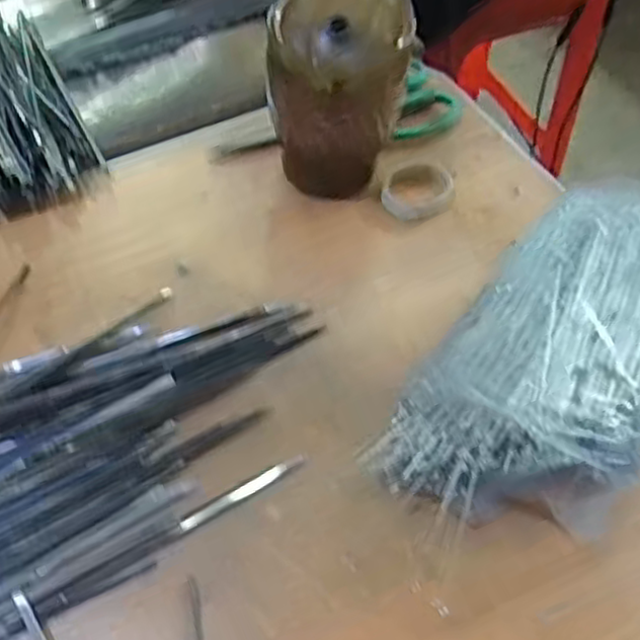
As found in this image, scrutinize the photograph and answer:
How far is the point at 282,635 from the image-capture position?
1.061ft

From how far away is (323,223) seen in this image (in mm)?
495

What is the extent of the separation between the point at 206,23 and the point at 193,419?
38.1cm

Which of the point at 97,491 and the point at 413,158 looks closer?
the point at 97,491

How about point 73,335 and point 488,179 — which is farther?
point 488,179

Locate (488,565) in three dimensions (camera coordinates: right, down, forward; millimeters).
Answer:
(82, 121, 346)

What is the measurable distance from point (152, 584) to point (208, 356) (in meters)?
0.137

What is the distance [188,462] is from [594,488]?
20.1cm

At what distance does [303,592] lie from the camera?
0.336m

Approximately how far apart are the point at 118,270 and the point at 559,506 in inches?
11.62

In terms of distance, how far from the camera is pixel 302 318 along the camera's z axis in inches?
17.40

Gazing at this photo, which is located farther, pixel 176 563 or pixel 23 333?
pixel 23 333

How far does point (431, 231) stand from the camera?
0.504 meters

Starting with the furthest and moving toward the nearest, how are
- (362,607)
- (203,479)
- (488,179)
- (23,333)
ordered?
(488,179), (23,333), (203,479), (362,607)

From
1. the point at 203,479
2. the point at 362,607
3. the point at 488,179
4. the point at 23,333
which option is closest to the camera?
the point at 362,607

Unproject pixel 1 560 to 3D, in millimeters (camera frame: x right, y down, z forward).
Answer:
(-158, 119, 328)

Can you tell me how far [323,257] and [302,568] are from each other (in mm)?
211

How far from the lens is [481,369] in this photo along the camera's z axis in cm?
38.5

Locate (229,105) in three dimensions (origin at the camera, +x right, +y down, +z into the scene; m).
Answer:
(-0.071, -0.161, 0.567)

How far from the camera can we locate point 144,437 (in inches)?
14.79

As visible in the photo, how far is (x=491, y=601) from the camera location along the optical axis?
339 millimetres

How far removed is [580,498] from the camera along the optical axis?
0.345 meters

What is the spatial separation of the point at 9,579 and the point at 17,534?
0.023 m
